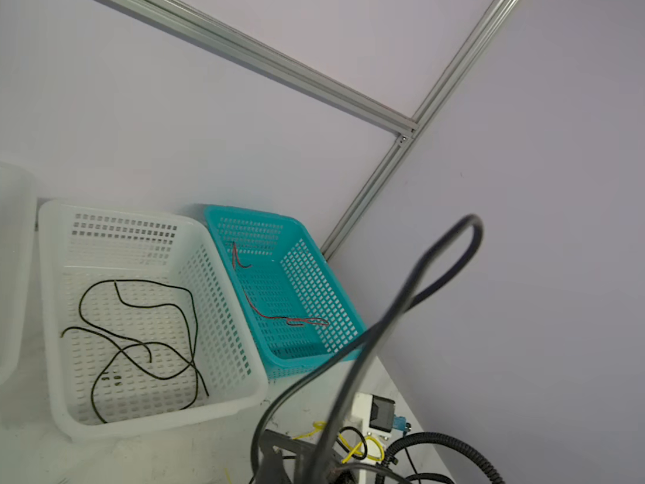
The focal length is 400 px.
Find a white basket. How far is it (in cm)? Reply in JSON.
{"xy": [96, 244], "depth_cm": 64.0}
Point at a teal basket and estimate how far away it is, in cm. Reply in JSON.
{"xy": [287, 282], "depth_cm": 90.6}
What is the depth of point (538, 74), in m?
0.749
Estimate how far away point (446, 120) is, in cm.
88.7
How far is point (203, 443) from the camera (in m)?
0.559
